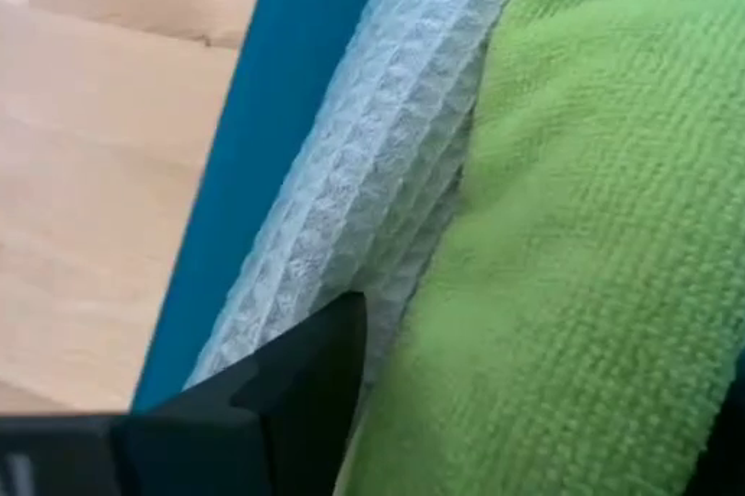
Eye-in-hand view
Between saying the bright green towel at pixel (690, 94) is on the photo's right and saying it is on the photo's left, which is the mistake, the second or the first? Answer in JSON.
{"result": "the second"}
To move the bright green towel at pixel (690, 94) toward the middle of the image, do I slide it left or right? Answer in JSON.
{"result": "left"}
